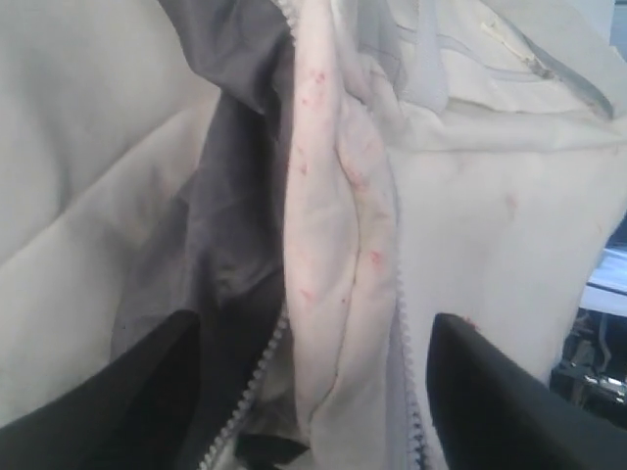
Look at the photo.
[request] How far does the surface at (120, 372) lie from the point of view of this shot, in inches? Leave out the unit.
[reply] 3.3
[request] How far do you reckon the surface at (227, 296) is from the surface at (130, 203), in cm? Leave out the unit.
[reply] 6.4
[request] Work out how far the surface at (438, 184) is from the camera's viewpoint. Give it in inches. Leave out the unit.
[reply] 9.0
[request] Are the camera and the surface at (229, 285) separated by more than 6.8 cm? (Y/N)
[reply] Y
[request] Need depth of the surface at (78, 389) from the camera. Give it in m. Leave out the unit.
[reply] 0.079
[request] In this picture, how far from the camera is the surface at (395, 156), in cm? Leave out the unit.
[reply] 21.0
